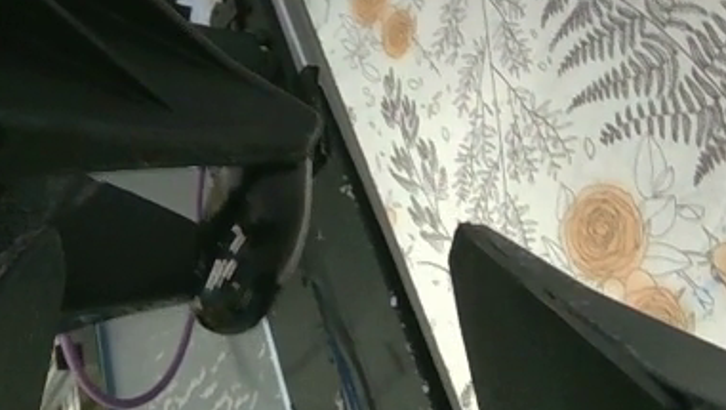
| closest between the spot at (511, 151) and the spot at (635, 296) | The spot at (635, 296) |
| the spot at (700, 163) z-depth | 32.0cm |
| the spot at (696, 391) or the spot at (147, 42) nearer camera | The spot at (696, 391) |
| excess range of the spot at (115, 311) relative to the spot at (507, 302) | 10.2cm |
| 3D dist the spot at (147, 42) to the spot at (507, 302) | 12.1cm |
